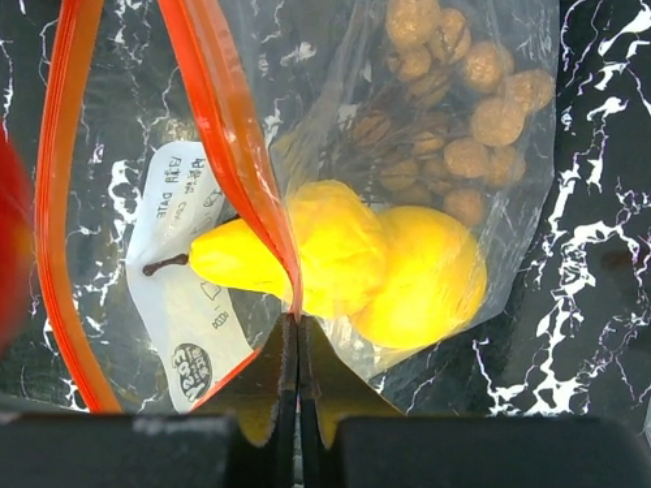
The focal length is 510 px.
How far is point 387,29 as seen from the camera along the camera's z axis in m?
0.313

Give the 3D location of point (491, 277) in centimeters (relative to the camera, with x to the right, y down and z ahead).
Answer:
(11.0, 2.3, 34.4)

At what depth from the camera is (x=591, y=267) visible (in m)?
0.339

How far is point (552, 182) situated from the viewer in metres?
0.329

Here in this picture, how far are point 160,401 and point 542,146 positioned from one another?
1.063ft

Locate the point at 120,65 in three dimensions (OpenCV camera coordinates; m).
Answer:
(-0.134, -0.116, 0.328)

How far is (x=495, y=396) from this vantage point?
36.5 cm

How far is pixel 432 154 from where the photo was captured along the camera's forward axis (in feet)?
1.073

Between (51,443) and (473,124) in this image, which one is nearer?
(51,443)

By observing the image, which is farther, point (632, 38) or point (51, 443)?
point (632, 38)

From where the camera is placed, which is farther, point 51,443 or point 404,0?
point 404,0

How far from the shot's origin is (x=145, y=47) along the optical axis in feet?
1.066

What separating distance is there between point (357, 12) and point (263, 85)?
72 millimetres

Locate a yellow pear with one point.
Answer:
(331, 257)

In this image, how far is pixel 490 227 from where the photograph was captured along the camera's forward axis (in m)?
0.333

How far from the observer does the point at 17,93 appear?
33.6 cm

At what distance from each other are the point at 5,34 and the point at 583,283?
415mm

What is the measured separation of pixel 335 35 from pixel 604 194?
196 mm
